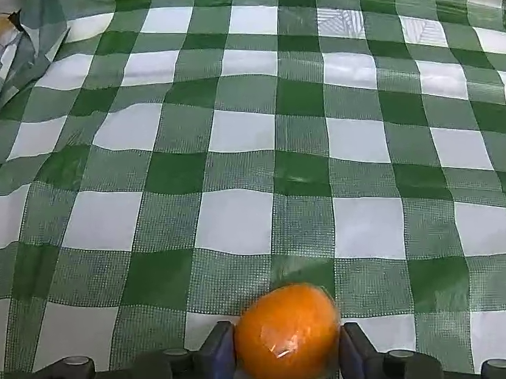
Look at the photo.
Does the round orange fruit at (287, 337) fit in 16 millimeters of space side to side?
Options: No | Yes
No
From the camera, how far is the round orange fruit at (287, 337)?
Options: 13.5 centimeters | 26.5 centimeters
13.5 centimeters
